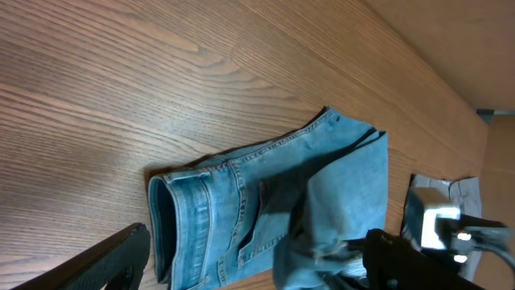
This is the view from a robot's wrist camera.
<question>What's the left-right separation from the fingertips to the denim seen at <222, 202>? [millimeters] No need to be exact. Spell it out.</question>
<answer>left: forty millimetres</answer>
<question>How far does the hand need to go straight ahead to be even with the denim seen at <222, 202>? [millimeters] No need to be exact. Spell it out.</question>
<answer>one hundred sixty-four millimetres</answer>
